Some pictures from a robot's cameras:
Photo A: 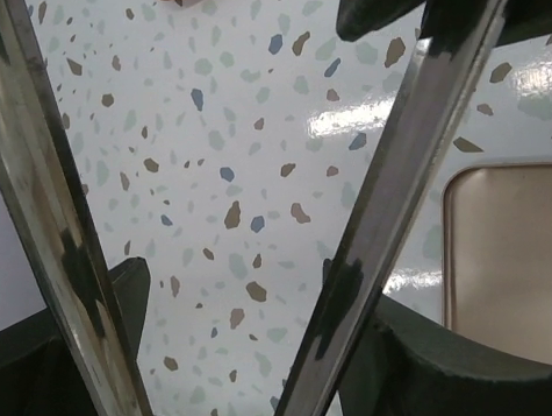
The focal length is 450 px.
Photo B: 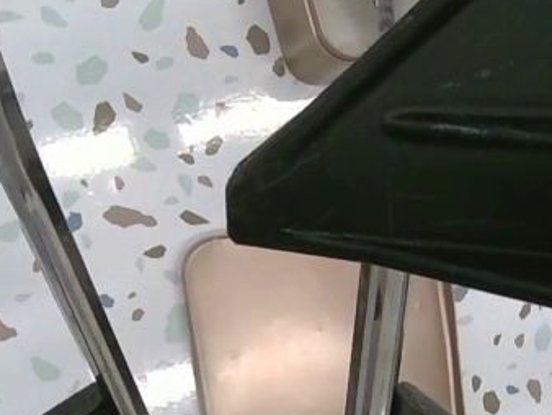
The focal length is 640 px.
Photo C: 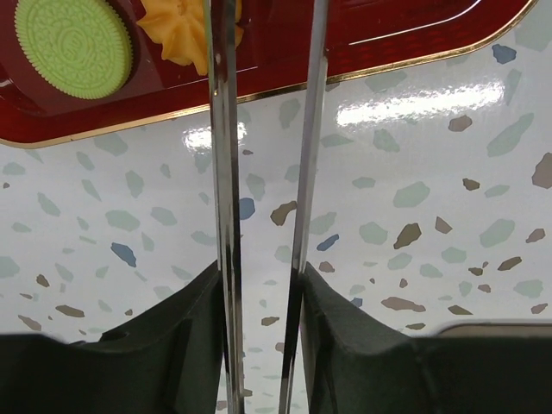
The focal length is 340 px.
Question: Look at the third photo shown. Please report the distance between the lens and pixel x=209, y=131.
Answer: 166 mm.

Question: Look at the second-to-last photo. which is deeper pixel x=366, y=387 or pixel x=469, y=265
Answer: Pixel x=366, y=387.

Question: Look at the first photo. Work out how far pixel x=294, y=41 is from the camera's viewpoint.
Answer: 344 mm.

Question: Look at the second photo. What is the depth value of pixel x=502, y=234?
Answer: 98 mm.

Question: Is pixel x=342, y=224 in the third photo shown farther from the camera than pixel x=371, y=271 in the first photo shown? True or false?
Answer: True.

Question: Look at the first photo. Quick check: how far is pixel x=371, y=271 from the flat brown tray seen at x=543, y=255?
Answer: 248 mm.

